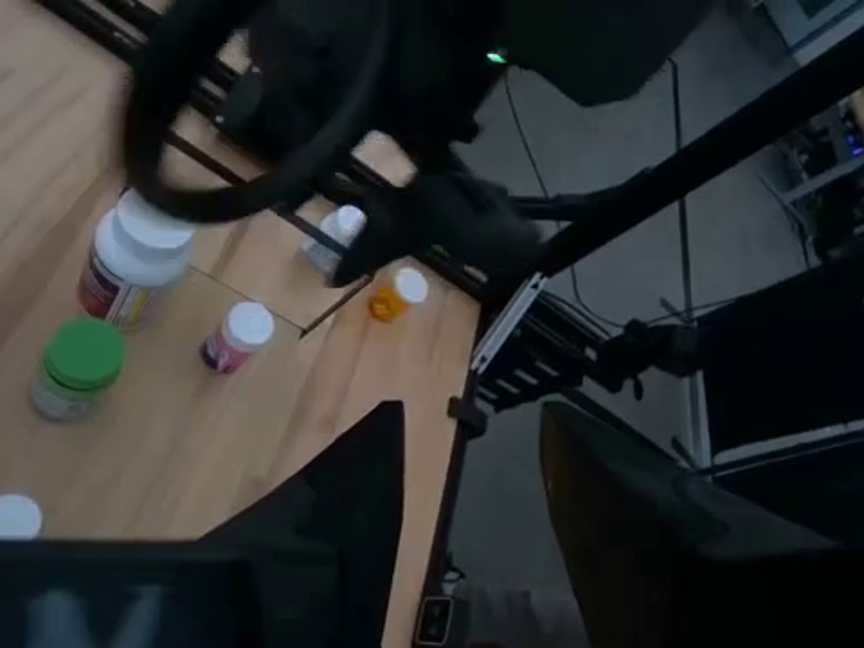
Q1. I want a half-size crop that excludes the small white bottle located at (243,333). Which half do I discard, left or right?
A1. left

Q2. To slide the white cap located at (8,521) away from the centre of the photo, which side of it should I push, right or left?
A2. right

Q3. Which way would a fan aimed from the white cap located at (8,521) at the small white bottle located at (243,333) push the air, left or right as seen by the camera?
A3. right

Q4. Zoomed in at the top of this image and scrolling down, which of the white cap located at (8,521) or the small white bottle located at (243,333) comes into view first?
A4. the small white bottle

